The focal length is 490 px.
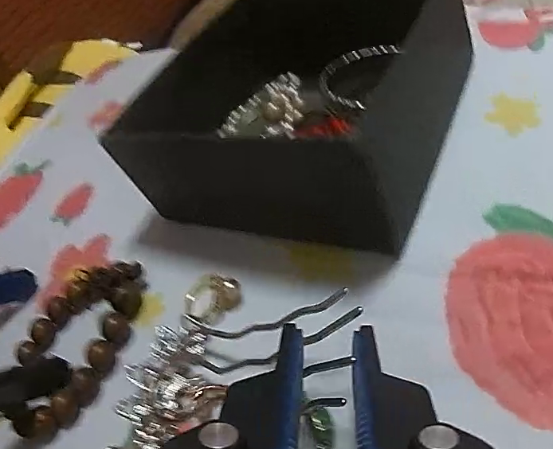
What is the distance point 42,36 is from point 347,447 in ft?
3.369

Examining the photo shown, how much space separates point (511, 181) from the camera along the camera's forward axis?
171 mm

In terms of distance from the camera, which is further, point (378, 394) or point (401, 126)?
point (401, 126)

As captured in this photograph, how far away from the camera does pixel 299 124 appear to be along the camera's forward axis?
9.49 inches

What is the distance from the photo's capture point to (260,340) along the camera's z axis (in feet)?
0.570

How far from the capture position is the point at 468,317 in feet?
0.477

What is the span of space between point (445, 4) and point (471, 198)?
81 mm

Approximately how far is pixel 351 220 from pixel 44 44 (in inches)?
38.42

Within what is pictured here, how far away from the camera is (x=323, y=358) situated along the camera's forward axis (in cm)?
15.8

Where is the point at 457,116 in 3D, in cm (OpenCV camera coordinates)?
(8.1, -4.9, 20.6)

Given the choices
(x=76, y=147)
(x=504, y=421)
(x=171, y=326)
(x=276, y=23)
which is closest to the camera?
(x=504, y=421)

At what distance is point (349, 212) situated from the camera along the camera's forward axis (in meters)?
0.163

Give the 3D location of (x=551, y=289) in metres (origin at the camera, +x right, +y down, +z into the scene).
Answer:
(0.086, 0.021, 0.137)

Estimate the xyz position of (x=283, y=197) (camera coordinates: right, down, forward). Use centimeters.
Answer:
(0.2, -0.9, 17.4)

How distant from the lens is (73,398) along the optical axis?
0.183 metres

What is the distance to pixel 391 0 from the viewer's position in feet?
0.715

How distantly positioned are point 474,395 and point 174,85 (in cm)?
19.4

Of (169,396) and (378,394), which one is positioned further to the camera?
(169,396)

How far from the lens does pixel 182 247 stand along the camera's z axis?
22.5 centimetres

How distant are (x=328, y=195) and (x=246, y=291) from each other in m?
0.056

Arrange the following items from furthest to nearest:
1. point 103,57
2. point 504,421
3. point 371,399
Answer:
point 103,57 → point 504,421 → point 371,399

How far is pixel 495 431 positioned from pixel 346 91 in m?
0.186

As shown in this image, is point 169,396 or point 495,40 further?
point 495,40
